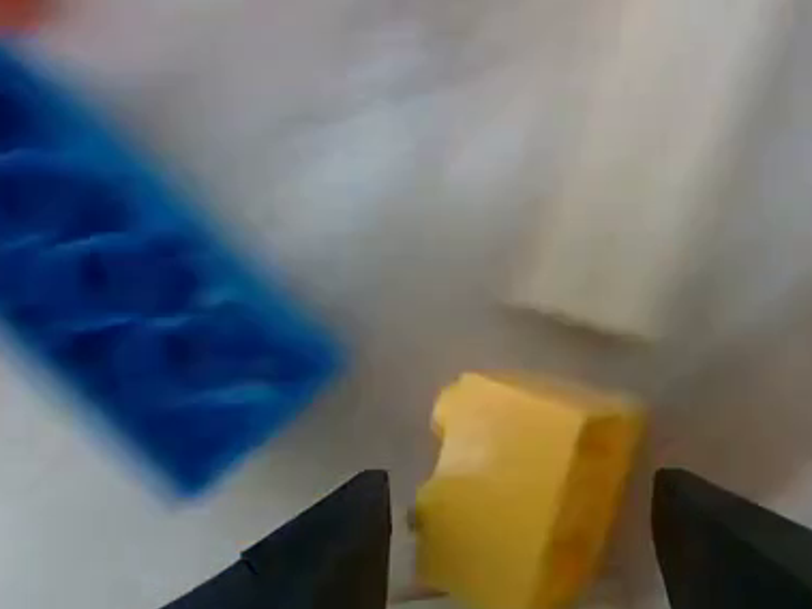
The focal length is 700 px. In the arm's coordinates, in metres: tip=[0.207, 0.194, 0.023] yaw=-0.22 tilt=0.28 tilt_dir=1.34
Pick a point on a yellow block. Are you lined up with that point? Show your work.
Yellow block: pixel (525, 489)
Where the gripper would land: (520, 504)
Gap right in the image ≈ 0.000 m
Gap up in the image ≈ 0.006 m
Image right, in the arm's axes = (cos(yaw), sin(yaw)) = (cos(-0.22), sin(-0.22)) = (0.976, -0.218)
Image up, in the arm's axes = (-sin(yaw), cos(yaw)) = (0.218, 0.976)
Move = gap right × image right + gap up × image up = 0.000 × (0.976, -0.218) + 0.006 × (0.218, 0.976) = (0.001, 0.006) m
Goal = tip + move = (0.207, 0.194) + (0.001, 0.006) = (0.208, 0.200) m
Distance to move = √(0.001² + 0.006²) = 0.006 m
Lined up (within 0.02 m)? 0.006 < 0.02, so yes
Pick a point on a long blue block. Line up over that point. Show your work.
Long blue block: pixel (88, 258)
Where the gripper would land: (520, 504)
Gap right in the image ≈ -0.062 m
Gap up in the image ≈ 0.038 m
Image right, in the arm's axes = (cos(yaw), sin(yaw)) = (cos(-0.22), sin(-0.22)) = (0.976, -0.218)
Image up, in the arm's axes = (-sin(yaw), cos(yaw)) = (0.218, 0.976)
Move = gap right × image right + gap up × image up = -0.062 × (0.976, -0.218) + 0.038 × (0.218, 0.976) = (-0.052, 0.051) m
Goal = tip + move = (0.207, 0.194) + (-0.052, 0.051) = (0.155, 0.245) m
Distance to move = √((-0.052)² + 0.051²) = 0.073 m
Lined up to begin with (within 0.02 m)? 0.073 ≥ 0.02, so no
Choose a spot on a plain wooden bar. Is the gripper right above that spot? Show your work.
Plain wooden bar: pixel (643, 164)
Where the gripper would land: (520, 504)
Gap right in the image ≈ 0.020 m
Gap up in the image ≈ 0.054 m
Image right, in the arm's axes = (cos(yaw), sin(yaw)) = (cos(-0.22), sin(-0.22)) = (0.976, -0.218)
Image up, in the arm's axes = (-sin(yaw), cos(yaw)) = (0.218, 0.976)
Move = gap right × image right + gap up × image up = 0.020 × (0.976, -0.218) + 0.054 × (0.218, 0.976) = (0.031, 0.048) m
Goal = tip + move = (0.207, 0.194) + (0.031, 0.048) = (0.238, 0.242) m
Distance to move = √(0.031² + 0.048²) = 0.057 m
Lined up (within 0.02 m)? 0.057 ≥ 0.02, so no
